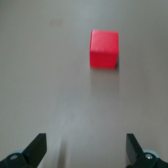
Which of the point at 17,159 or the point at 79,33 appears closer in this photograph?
the point at 17,159

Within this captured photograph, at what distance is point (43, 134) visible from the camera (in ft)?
0.488

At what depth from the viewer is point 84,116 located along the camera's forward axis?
0.212 metres

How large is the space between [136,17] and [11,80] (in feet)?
1.014

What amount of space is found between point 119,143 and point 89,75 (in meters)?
0.123

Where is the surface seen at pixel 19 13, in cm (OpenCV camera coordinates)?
(-15.4, -16.9, 34.0)

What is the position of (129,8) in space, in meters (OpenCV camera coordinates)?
(0.118, -0.196, 0.341)

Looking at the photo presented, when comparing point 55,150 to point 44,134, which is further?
point 55,150

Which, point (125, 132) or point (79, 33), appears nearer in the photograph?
point (125, 132)

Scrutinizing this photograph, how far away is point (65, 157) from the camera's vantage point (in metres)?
0.186

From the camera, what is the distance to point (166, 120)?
0.659 ft

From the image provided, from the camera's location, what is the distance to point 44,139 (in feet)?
0.486

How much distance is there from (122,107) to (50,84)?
5.07 inches

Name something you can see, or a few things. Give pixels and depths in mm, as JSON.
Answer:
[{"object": "red block", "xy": [104, 49], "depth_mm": 220}]

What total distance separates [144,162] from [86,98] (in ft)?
0.466

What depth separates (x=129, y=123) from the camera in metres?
0.202

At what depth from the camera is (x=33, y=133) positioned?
0.668 feet

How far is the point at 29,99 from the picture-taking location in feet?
0.754
